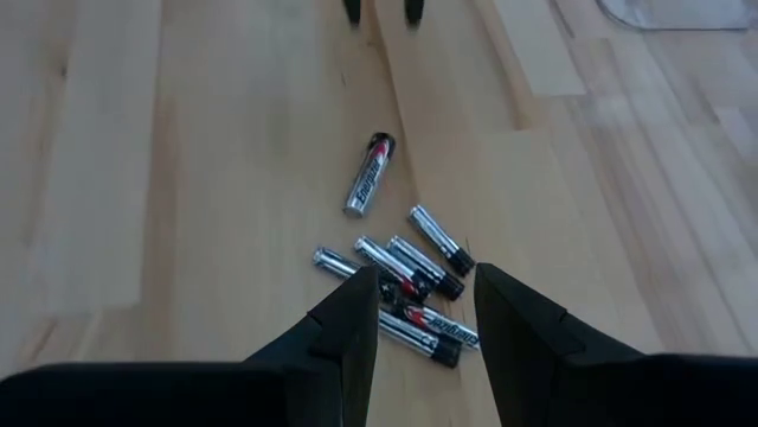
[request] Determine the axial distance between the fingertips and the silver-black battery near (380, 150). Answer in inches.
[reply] Approximately 4.5 in.
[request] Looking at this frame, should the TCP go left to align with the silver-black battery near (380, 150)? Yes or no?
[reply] Yes.
